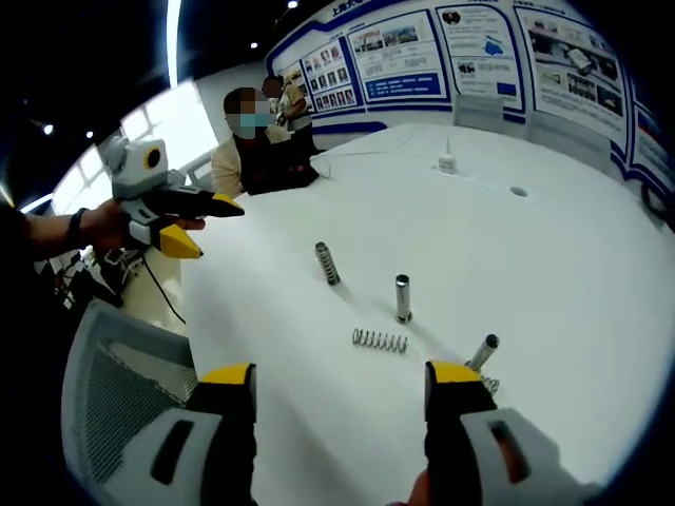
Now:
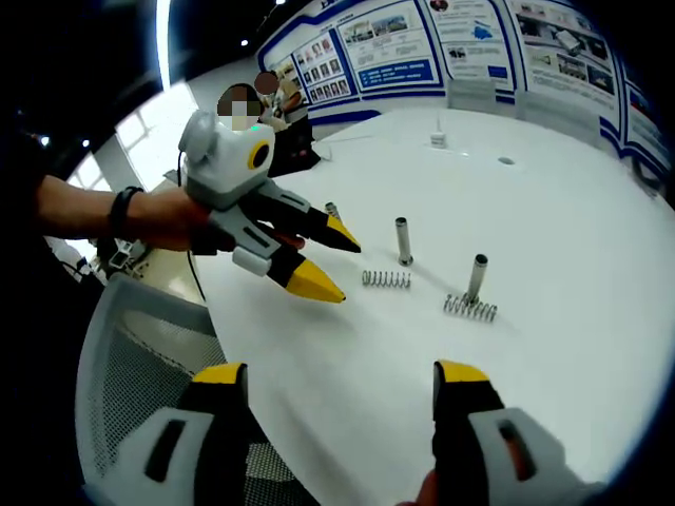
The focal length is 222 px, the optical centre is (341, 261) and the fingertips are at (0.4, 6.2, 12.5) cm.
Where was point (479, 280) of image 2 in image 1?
[484, 360]
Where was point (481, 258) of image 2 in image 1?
[492, 341]
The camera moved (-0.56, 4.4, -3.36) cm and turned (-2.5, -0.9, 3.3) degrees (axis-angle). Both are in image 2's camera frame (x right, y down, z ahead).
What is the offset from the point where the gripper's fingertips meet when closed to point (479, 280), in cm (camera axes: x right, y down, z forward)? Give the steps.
Match in image 1: (484, 360)
Lens distortion: too large to triangulate
Depth ≈ 16.0 cm
Right of the camera ≈ 11.6 cm
Down from the camera ≈ 1.7 cm
Offset = (right, down, depth) − fingertips = (11.6, 1.7, 16.0) − (0.4, 6.2, 12.5) = (11.2, -4.5, 3.5) cm
Is that point where the fingertips would close? no
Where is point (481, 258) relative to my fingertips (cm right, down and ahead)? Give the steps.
Match in image 1: (492, 341)
Lens distortion: too large to triangulate
Depth ≈ 14.9 cm
Right of the camera ≈ 10.9 cm
Down from the camera ≈ -0.2 cm
Offset = (right, down, depth) − fingertips = (10.9, -0.2, 14.9) − (0.4, 6.2, 12.5) = (10.5, -6.4, 2.4) cm
Is that point where the fingertips would close? no
